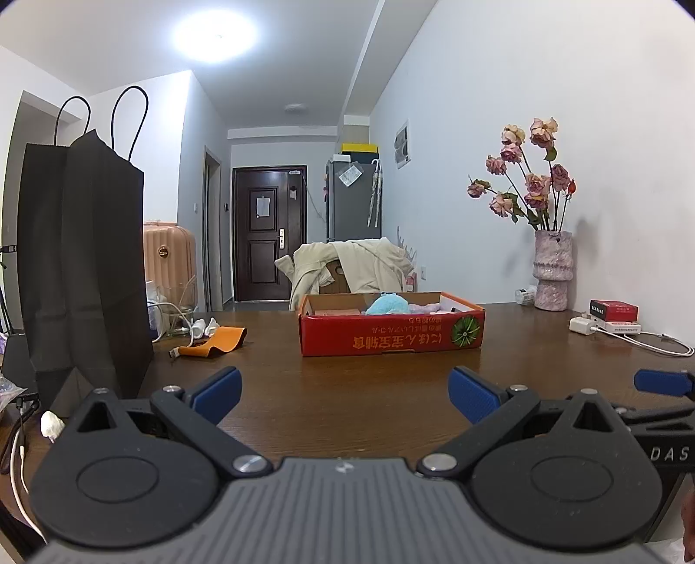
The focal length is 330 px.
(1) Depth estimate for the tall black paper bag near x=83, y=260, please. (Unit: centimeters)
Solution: 25.4 centimeters.
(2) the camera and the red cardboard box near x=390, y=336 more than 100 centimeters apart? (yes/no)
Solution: No
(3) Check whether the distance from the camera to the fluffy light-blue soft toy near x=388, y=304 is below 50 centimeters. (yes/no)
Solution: No
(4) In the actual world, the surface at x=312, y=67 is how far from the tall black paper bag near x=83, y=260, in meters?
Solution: Roughly 3.299 meters in a straight line.
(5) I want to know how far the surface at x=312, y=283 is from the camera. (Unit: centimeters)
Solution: 138.7 centimeters.
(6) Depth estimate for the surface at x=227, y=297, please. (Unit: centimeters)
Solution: Close to 467.4 centimeters.
